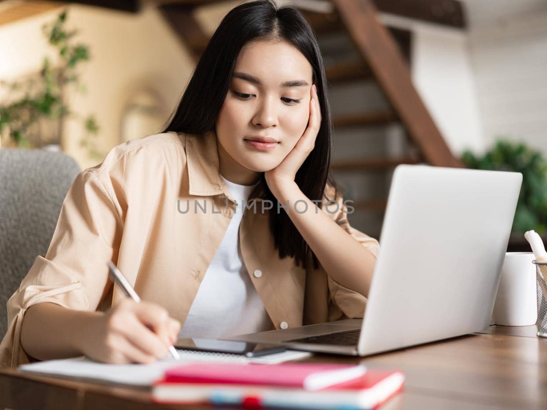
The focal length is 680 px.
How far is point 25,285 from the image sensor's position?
1050 mm

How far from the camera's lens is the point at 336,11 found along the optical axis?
3669 mm

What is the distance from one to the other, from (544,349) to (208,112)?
2.46ft

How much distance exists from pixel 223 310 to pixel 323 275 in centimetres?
23

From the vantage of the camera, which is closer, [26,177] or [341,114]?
[26,177]

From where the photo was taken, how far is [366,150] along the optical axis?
5.54m

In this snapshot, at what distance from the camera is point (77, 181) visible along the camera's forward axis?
1219 millimetres

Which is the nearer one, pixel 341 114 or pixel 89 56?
pixel 89 56

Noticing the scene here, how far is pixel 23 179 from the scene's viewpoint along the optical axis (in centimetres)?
157

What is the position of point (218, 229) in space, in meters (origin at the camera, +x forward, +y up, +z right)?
(1.40, -0.05, -0.11)

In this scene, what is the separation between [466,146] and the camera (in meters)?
5.72

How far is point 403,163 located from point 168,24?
6.23 feet

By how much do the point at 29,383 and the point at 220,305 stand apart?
67cm

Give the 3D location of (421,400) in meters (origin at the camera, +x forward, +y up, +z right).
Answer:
(0.68, -0.20, 0.15)

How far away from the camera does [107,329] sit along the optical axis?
79 cm

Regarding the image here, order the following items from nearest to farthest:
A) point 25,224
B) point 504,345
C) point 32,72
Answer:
point 504,345 < point 25,224 < point 32,72

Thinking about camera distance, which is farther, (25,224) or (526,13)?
(526,13)

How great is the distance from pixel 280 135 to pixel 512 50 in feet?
15.6

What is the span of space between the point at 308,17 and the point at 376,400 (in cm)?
387

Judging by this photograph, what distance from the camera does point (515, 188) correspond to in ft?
3.68

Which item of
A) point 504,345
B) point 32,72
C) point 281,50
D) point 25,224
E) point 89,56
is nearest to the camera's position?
point 504,345

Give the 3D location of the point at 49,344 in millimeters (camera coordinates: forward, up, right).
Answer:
(947, -196, -314)

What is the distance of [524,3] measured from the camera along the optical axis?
16.6 ft
